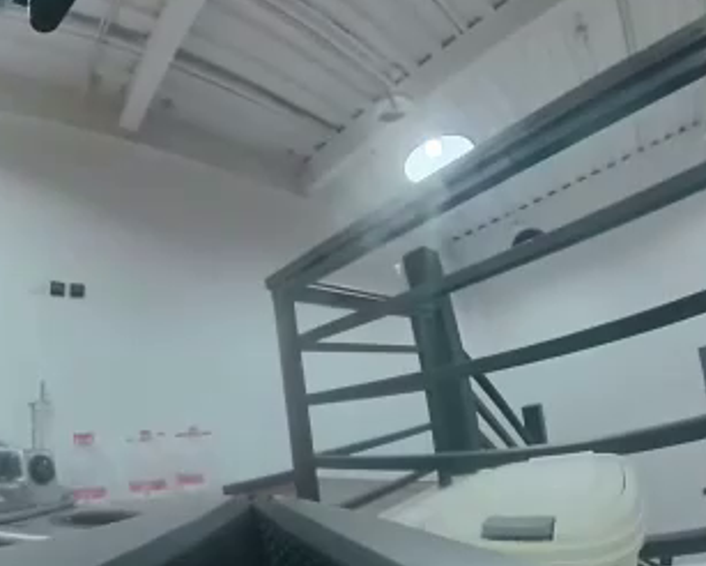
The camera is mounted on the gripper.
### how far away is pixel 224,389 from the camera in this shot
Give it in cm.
about 221.9 cm

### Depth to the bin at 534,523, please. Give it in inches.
about 11.3 in

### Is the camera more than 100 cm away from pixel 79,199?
yes

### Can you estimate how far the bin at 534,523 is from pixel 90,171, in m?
about 2.894 m

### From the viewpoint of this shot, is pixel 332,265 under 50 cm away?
no

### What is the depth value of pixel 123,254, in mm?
about 2028 mm

